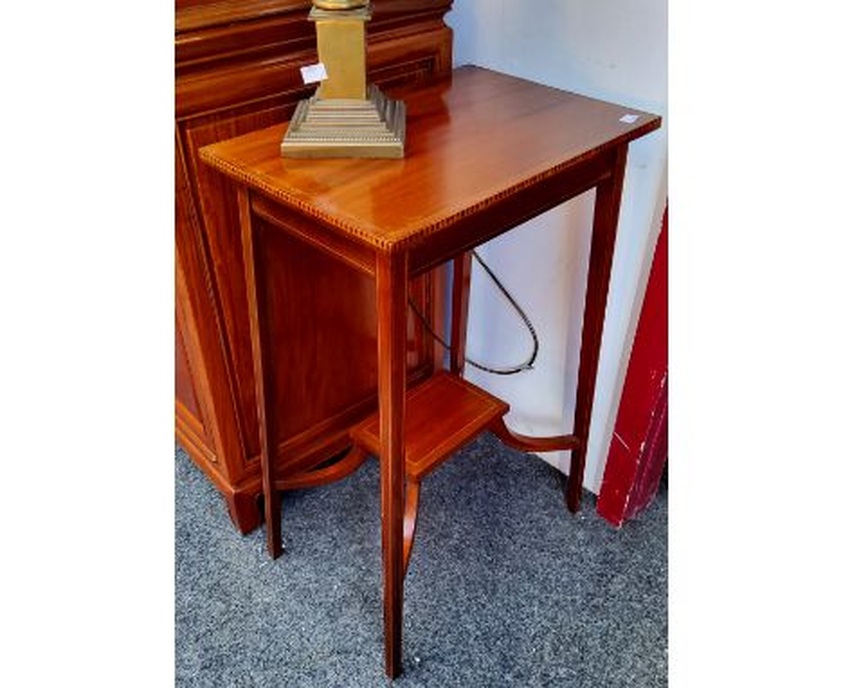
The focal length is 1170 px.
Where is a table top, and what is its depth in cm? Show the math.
Location: (438, 157)
Opposite edges: (211, 164), (658, 117)
Size in the image = sqrt((658 - 211)^2 + (164 - 117)^2) = 449 px
True size: about 63.4 cm
Depth = focal length * true size / size in the image = 1170 * 63.4 / 449 = 165.2 cm
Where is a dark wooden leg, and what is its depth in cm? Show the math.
Location: (393, 442)
Opposite edges: (389, 254), (393, 676)
Size in the image = sqrt((393 - 389)^2 + (676 - 254)^2) = 422 px
True size: about 59.2 cm
Depth = focal length * true size / size in the image = 1170 * 59.2 / 422 = 164.1 cm
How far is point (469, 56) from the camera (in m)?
2.081
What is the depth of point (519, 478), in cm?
238.8
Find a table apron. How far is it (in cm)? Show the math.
Location: (508, 213)
Opposite edges: (409, 263), (615, 155)
Size in the image = sqrt((615 - 409)^2 + (263 - 155)^2) = 233 px
True size: about 33.0 cm
Depth = focal length * true size / size in the image = 1170 * 33.0 / 233 = 165.7 cm
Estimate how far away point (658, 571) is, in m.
2.158
